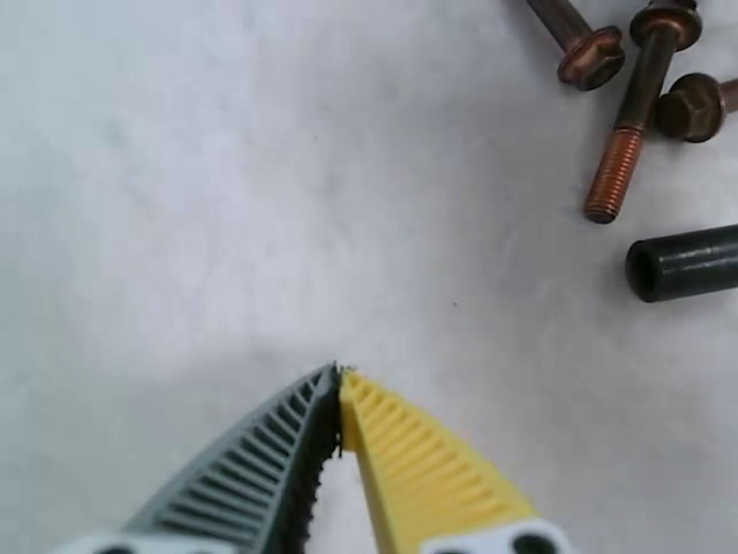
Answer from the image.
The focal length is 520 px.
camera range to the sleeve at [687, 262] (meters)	0.139
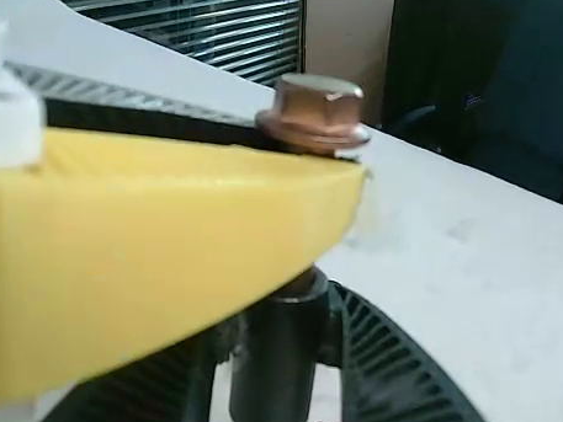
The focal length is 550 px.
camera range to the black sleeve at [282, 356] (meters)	0.119
